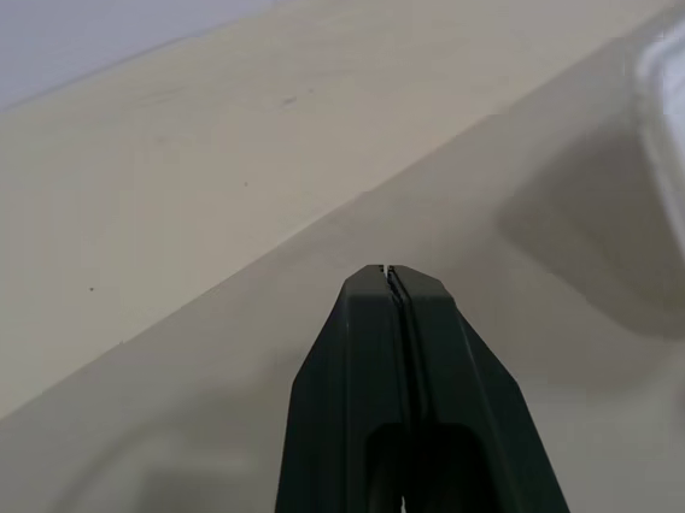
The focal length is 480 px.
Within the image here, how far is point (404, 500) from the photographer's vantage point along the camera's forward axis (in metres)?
0.067

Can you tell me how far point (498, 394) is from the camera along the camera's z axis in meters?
0.063

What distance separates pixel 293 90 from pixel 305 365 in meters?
0.327

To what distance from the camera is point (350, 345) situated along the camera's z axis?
0.067 metres

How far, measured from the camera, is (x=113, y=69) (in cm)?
43.7

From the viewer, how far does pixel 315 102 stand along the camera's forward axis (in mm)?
340

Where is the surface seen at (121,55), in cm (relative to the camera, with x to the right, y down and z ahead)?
(-20.2, -18.4, 43.2)

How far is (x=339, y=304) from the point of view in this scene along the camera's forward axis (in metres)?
0.077

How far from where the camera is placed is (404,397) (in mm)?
63

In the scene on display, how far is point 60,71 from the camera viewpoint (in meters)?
0.411

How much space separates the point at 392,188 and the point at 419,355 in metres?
0.186

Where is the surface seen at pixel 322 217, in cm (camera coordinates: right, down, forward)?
(-1.0, -2.0, 23.6)

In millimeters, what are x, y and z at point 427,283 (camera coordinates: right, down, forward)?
(14, 5, 81)

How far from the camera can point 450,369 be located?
64 millimetres

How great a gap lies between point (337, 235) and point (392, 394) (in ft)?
0.535
